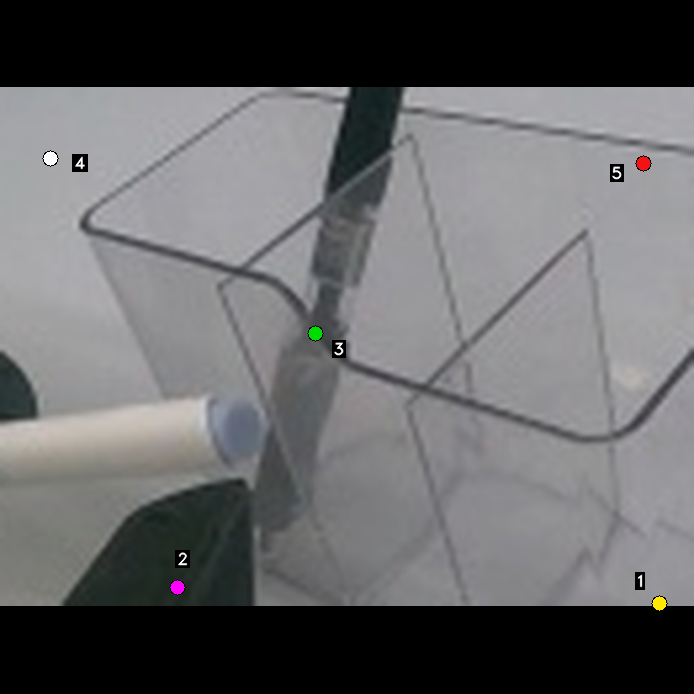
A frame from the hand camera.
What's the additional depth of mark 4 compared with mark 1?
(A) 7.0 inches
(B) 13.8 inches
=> (B)
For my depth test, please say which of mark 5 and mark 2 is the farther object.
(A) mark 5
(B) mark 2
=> (A)
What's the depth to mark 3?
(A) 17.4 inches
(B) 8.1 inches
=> (B)
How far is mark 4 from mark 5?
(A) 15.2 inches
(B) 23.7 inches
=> (A)
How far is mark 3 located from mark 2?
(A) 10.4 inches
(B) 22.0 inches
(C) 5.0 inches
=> (C)
